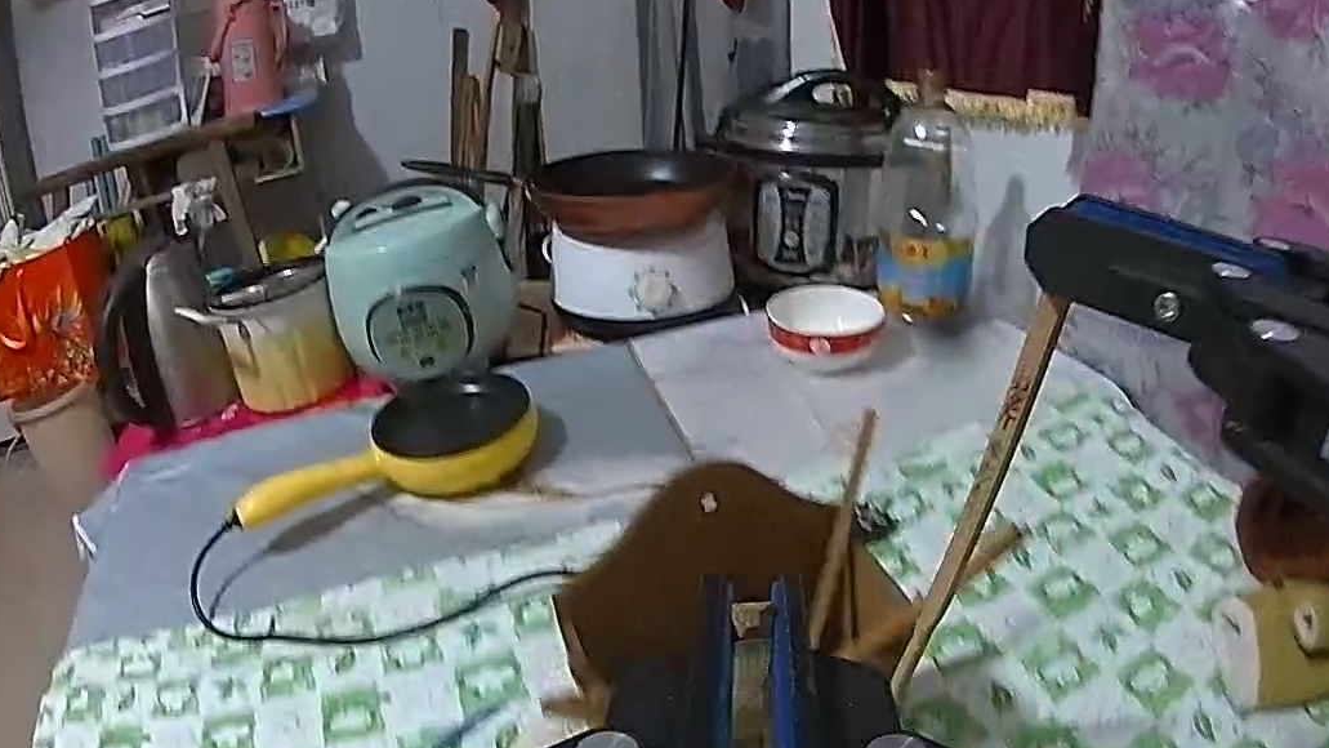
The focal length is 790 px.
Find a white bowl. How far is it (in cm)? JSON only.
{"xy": [826, 329], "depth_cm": 78.9}
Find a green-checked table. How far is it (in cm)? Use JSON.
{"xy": [1136, 684], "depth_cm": 43.6}
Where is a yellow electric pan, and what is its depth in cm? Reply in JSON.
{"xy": [453, 439], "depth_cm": 63.8}
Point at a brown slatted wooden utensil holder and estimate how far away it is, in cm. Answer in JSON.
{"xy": [736, 542], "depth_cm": 34.7}
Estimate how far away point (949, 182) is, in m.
0.82
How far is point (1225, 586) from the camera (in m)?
0.50
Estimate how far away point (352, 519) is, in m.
0.61
